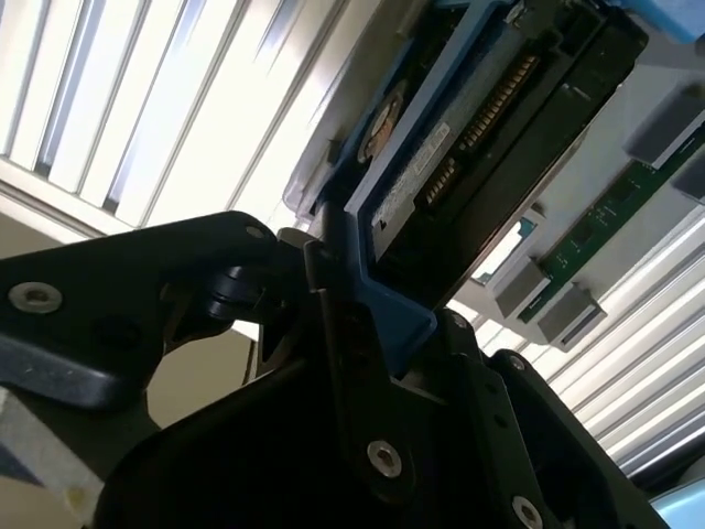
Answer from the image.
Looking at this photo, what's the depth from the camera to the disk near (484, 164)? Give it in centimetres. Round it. Maybe 11 centimetres.
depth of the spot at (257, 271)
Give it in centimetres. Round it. The spot at (257, 271) sits about 10 centimetres away.
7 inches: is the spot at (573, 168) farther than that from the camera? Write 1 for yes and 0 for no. 1
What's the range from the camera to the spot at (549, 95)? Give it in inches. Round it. Roughly 4 inches.
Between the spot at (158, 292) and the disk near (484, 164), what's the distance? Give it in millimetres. Roughly 83 millimetres in a straight line.
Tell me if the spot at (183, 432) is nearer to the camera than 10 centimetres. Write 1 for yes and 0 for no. 1
